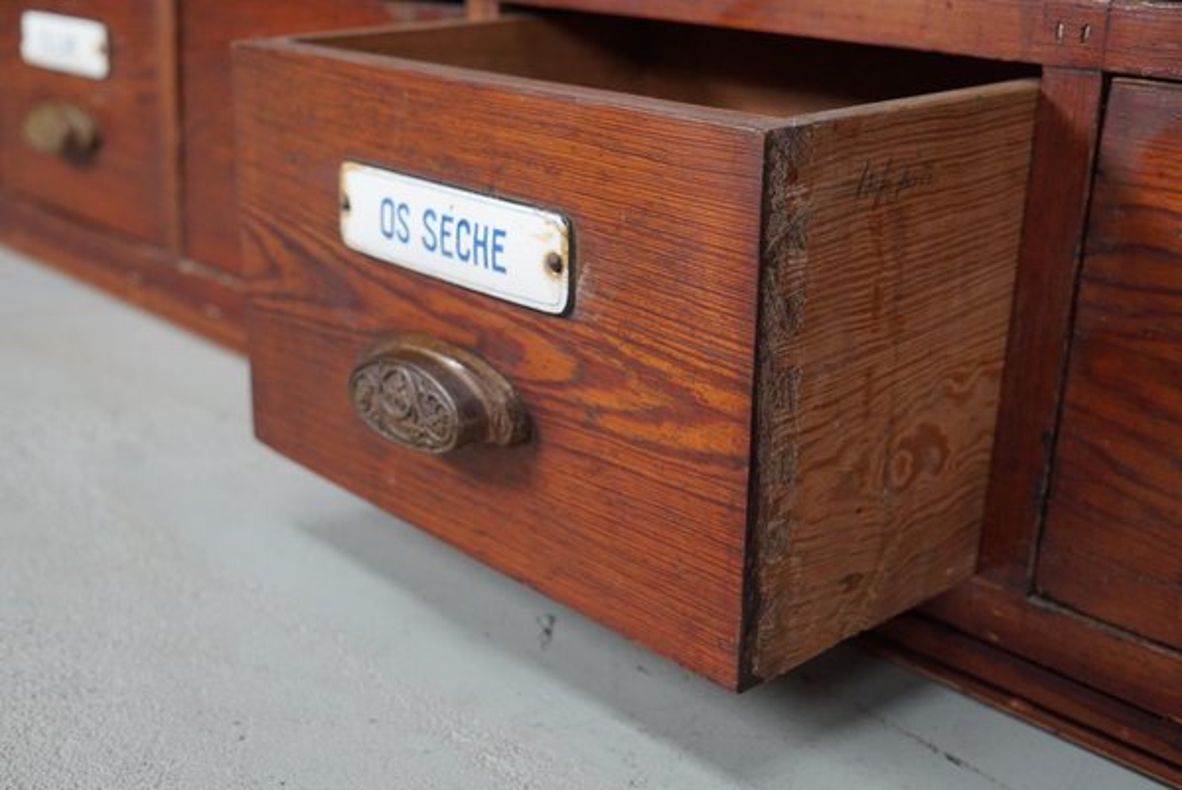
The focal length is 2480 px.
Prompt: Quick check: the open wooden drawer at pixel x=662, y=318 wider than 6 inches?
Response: Yep.

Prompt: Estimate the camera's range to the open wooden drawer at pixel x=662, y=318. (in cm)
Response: 79.1 centimeters.

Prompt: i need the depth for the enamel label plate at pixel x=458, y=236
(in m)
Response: 0.855 meters.

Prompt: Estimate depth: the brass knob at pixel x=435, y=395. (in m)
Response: 0.861 meters.

